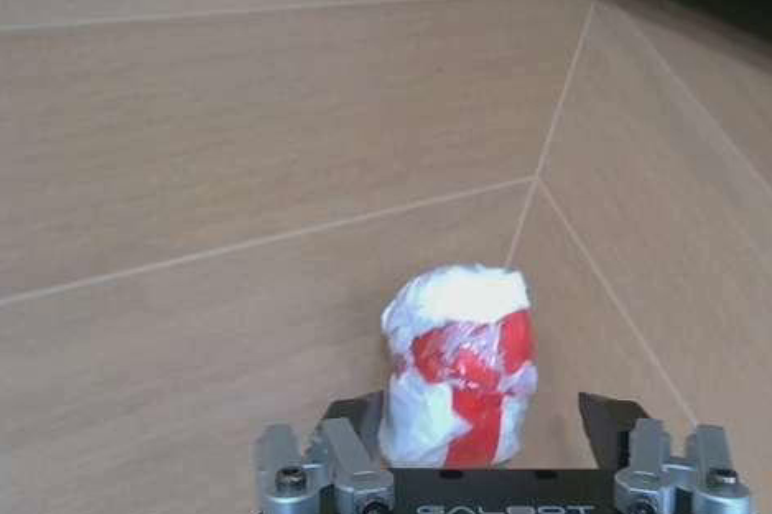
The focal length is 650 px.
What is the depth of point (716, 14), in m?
0.454
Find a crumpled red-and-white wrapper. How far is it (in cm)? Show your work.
Pixel: (460, 364)
Edge pixels: (394, 365), (535, 369)
Apparent size = √((535 - 394)² + (369 - 365)²) = 141 px
True size ≈ 4.5 cm
Distance = focal length · true size / apparent size = 650 · 4.5 / 141 = 20.7 cm
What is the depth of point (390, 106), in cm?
31.7
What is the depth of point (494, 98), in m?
0.341
